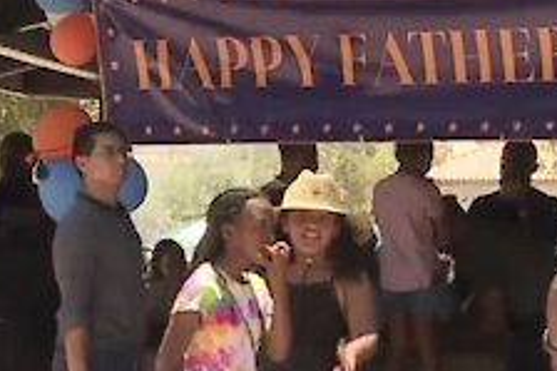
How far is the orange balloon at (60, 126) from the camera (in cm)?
790.2
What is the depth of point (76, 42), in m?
8.11
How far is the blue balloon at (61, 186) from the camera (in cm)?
775.0
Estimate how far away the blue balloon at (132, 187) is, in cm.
820.3
